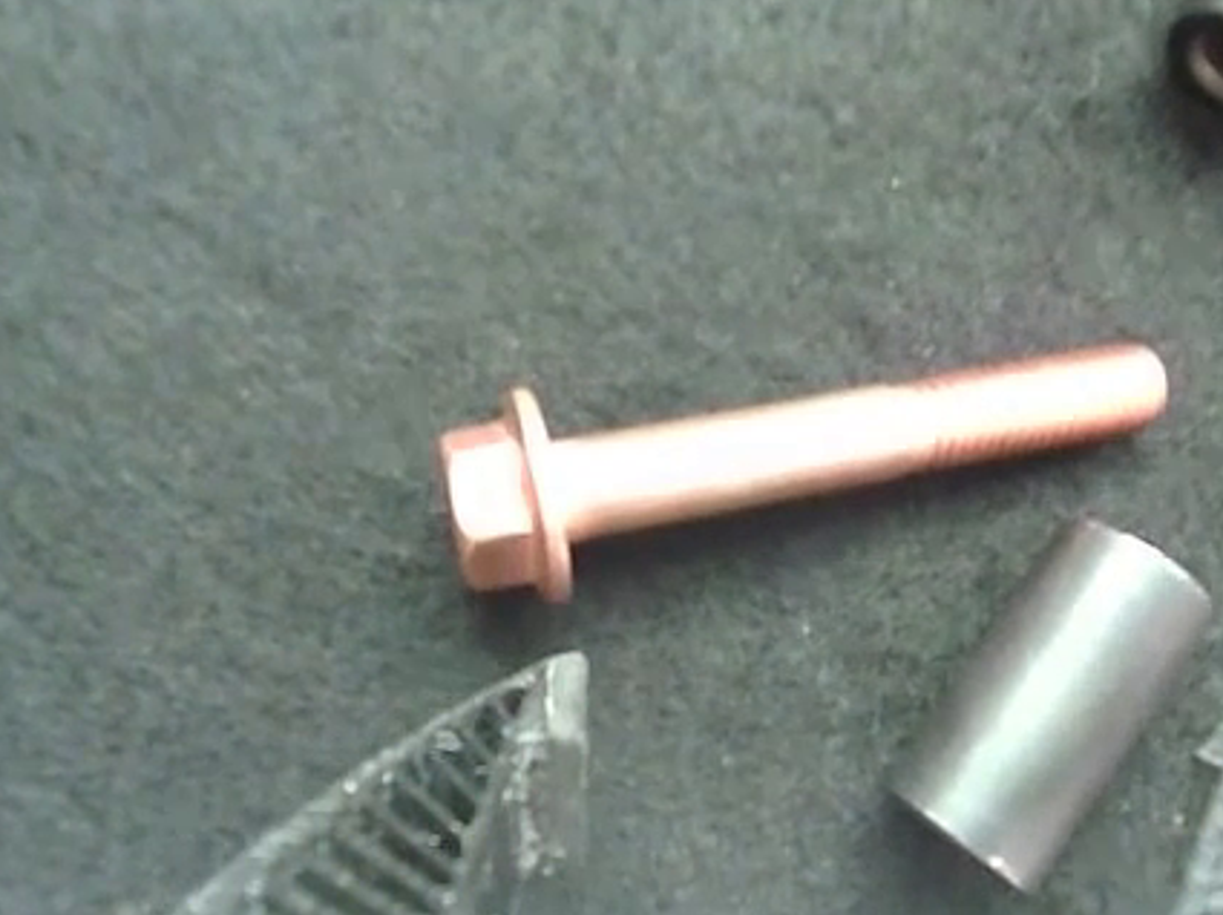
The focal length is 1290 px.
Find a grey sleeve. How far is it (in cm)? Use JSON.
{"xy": [1051, 700], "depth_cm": 13.7}
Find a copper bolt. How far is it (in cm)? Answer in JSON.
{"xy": [792, 458], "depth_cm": 14.7}
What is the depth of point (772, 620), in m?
0.155
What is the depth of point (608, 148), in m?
0.163
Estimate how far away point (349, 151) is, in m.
0.160
